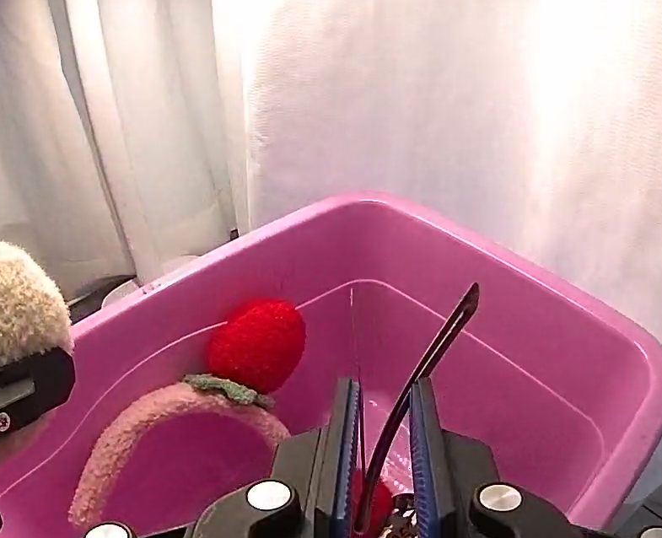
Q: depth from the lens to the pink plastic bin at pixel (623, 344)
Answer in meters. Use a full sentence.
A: The distance from the camera to the pink plastic bin at pixel (623, 344) is 0.227 meters.
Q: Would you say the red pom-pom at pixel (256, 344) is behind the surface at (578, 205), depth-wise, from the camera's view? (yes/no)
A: yes
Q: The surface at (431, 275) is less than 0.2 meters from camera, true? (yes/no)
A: no
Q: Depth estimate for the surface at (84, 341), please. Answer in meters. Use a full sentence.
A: Measured from the camera, the surface at (84, 341) is 0.263 meters away.
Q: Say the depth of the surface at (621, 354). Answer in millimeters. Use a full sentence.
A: Measured from the camera, the surface at (621, 354) is 229 millimeters away.
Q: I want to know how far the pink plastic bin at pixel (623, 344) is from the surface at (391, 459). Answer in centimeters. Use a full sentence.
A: The distance of the pink plastic bin at pixel (623, 344) from the surface at (391, 459) is about 21.7 centimeters.
